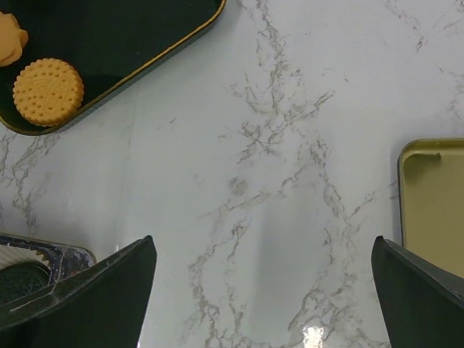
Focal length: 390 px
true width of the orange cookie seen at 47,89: 1.9 inches
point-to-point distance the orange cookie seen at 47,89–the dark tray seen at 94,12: 2.8 inches
